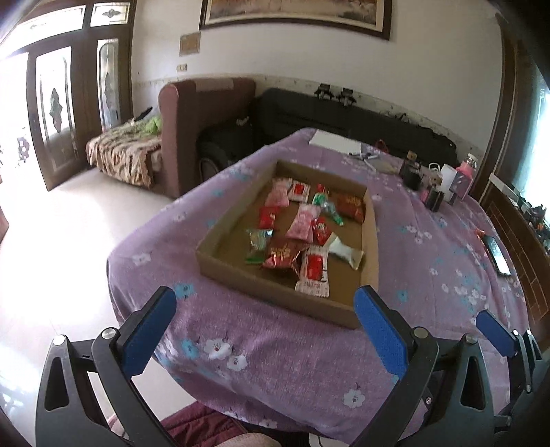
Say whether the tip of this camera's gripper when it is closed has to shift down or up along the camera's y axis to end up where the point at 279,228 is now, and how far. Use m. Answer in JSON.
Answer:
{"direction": "up", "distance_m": 0.031}

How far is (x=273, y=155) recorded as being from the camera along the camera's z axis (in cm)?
52.9

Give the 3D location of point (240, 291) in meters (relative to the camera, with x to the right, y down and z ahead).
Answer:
(-0.027, 0.071, 0.224)

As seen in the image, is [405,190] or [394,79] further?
[394,79]

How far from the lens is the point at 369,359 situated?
16.9 centimetres

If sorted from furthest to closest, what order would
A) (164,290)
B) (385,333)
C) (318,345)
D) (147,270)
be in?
(147,270) > (318,345) > (164,290) > (385,333)

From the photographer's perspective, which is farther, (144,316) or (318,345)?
(318,345)

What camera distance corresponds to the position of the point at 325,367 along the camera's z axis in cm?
16.4

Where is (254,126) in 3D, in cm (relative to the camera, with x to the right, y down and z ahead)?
(-8.9, -85.0, 168.0)

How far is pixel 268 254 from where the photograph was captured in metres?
0.268

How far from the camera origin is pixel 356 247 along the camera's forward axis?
1.008 feet

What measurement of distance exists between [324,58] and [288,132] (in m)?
0.796

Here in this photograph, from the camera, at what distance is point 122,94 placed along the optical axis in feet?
6.984

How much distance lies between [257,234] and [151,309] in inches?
7.93

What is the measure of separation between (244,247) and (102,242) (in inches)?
55.47

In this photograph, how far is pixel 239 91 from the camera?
150.7cm

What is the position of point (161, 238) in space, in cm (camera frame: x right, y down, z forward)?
(-14.1, 1.7, 26.6)

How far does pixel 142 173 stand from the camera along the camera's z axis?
150.1 cm

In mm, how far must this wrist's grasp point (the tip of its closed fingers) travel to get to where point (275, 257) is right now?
114

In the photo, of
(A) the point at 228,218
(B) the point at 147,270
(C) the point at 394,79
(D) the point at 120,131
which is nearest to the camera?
(B) the point at 147,270

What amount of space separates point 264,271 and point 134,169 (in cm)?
178.0

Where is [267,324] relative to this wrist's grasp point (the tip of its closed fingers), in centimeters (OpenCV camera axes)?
(0.3, 6.4, 6.6)

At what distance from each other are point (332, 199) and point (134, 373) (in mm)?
405

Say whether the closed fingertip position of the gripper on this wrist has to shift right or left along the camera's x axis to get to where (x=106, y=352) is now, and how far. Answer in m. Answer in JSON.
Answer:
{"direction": "left", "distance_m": 0.055}

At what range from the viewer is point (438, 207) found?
42.9cm

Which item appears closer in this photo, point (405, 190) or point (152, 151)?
point (405, 190)

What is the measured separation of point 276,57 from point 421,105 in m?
1.370
